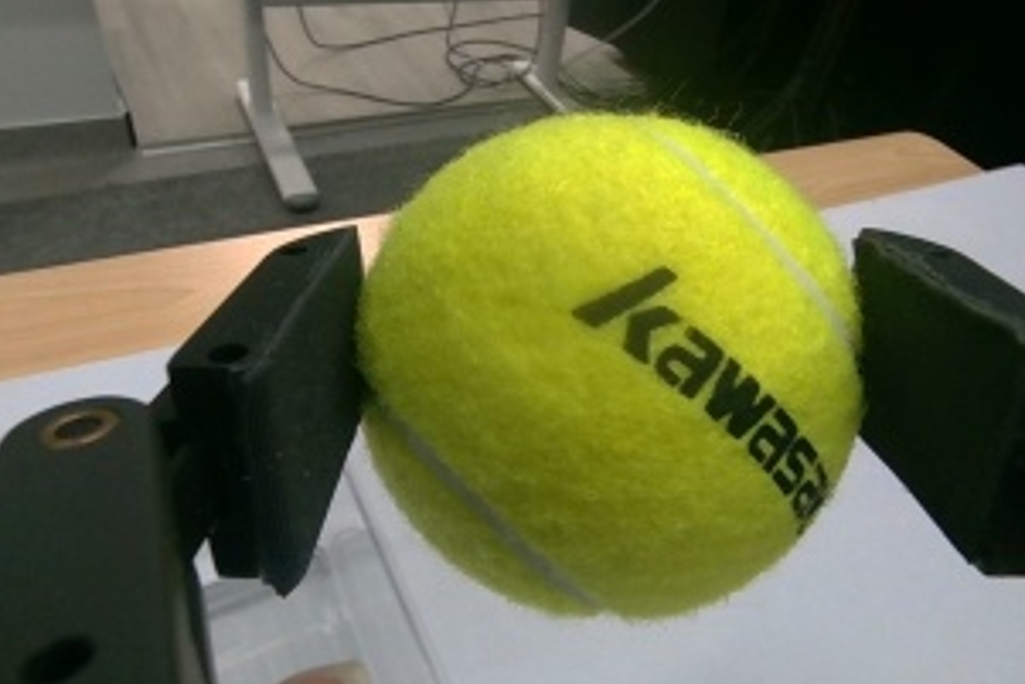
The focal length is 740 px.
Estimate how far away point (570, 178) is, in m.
0.072
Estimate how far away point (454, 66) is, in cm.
220.1
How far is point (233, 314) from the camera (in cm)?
7.9
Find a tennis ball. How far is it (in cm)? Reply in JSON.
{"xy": [611, 307], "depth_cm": 6.7}
